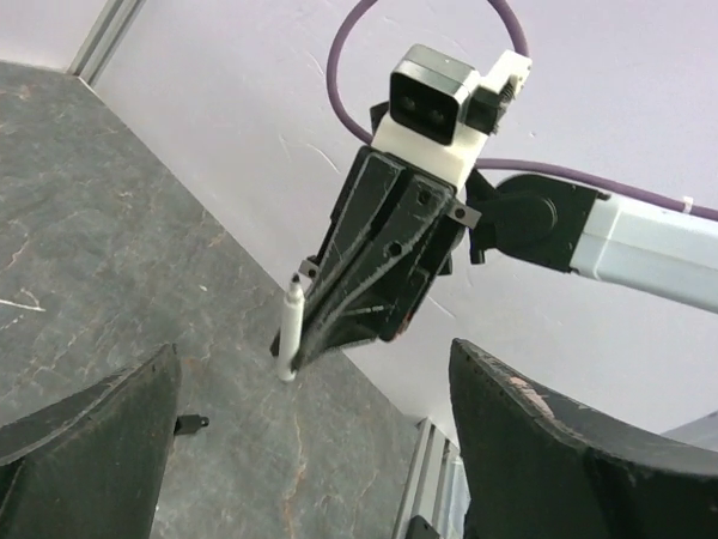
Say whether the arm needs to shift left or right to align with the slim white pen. left
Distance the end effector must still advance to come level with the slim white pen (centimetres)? 7.1 centimetres
